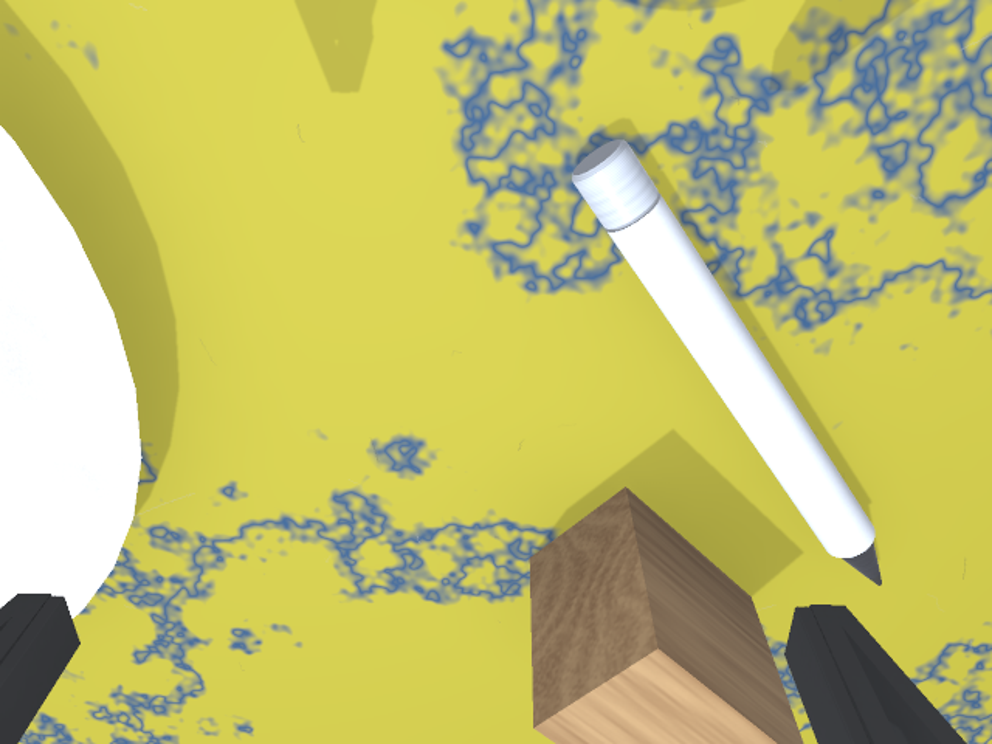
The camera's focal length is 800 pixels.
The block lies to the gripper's right.
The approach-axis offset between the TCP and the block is 6.1 cm.
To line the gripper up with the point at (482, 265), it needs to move 0.2 cm right.
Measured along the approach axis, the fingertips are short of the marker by 10.0 cm.
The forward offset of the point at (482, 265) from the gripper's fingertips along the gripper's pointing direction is 11.4 cm.
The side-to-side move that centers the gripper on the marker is 5.8 cm right.
